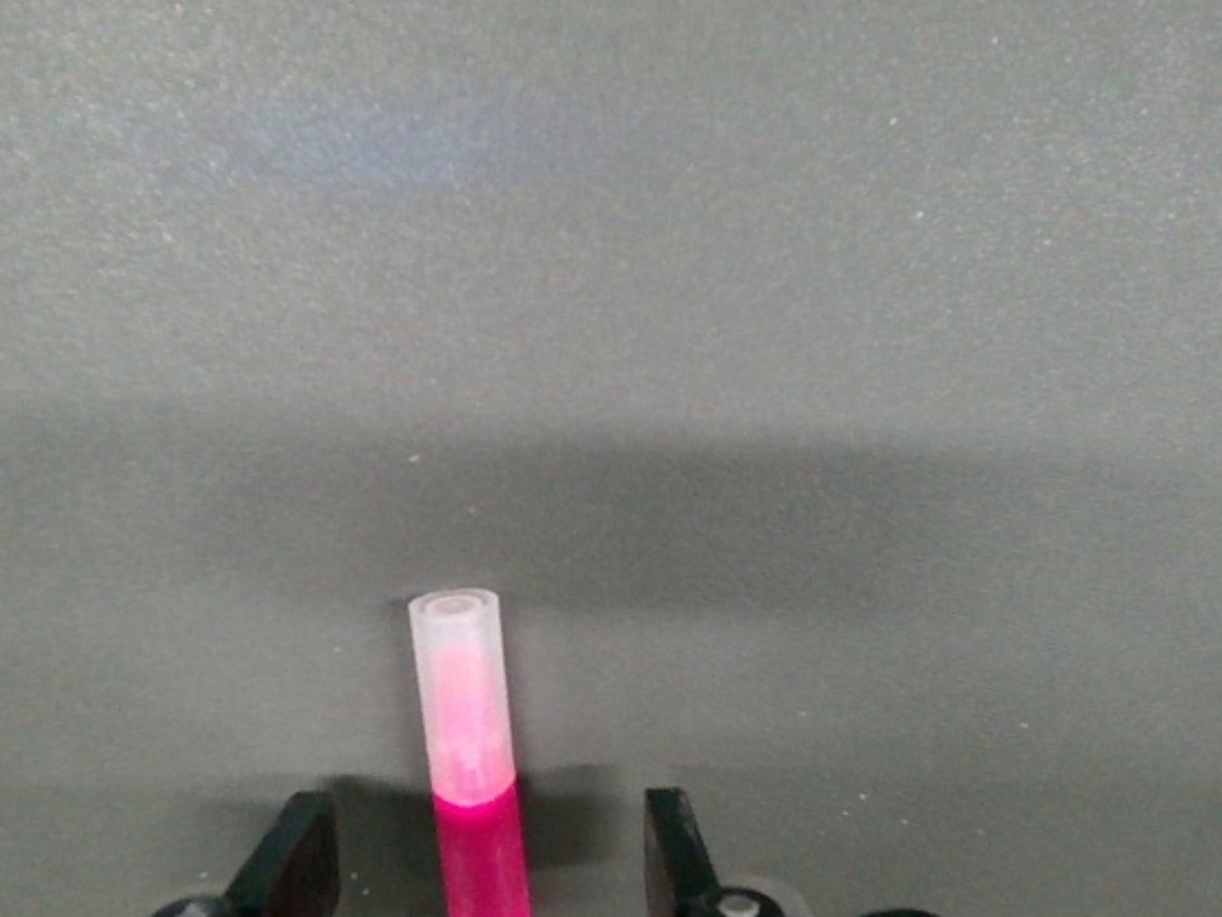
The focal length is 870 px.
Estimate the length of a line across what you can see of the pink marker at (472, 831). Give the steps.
Real span ≈ 1.5 cm
Opposite edges: (439, 835), (518, 826)
Span in pixels = √((518 - 439)² + (835 - 826)²) = 80 px
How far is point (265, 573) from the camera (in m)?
0.149
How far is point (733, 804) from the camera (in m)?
0.167
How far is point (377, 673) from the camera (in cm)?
15.5
